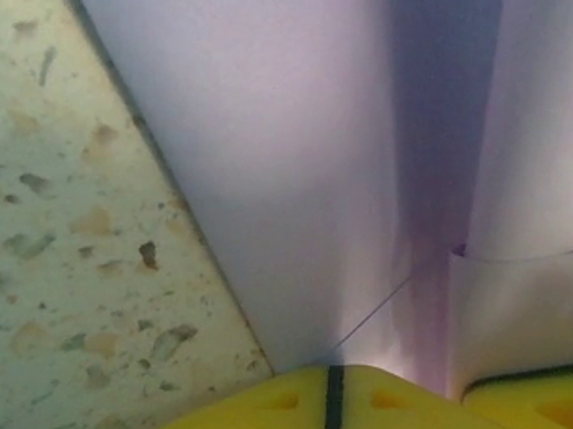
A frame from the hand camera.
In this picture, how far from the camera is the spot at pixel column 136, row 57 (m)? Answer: 0.064 meters
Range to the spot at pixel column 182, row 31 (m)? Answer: 0.065 meters
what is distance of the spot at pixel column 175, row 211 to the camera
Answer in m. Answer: 0.073 meters
